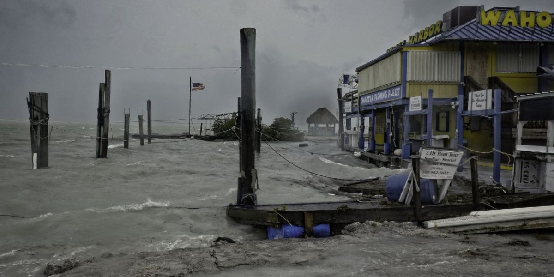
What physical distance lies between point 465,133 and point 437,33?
6.44 metres

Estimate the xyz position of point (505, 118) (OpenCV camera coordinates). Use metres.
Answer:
(10.51, -0.90, 17.28)

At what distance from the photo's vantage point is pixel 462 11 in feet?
76.3

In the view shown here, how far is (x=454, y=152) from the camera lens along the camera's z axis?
7.83 meters

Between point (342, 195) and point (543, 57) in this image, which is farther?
point (543, 57)

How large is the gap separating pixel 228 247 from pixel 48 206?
7522 millimetres

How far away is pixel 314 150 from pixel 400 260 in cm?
2851

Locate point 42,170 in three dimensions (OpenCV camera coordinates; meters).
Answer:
(-10.38, 1.42, 16.61)

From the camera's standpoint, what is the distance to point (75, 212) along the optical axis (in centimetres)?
1031

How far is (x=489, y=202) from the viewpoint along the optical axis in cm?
838

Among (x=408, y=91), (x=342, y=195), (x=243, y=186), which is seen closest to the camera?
(x=243, y=186)

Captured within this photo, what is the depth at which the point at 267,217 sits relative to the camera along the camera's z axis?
758 centimetres

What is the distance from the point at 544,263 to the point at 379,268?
232cm

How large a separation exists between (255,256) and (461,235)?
12.8 ft

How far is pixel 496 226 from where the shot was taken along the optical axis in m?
7.07

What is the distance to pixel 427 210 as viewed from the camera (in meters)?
7.87

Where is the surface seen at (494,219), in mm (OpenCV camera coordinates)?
(4110, 1521, 7090)

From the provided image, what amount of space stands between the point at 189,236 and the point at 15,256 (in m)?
3.19

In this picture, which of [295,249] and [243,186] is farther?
[243,186]

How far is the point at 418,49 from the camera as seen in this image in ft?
62.7

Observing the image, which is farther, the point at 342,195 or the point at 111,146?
the point at 111,146

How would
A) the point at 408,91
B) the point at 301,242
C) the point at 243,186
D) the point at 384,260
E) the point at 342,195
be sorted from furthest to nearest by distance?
the point at 408,91
the point at 342,195
the point at 243,186
the point at 301,242
the point at 384,260

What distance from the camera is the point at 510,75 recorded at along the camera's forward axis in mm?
19625
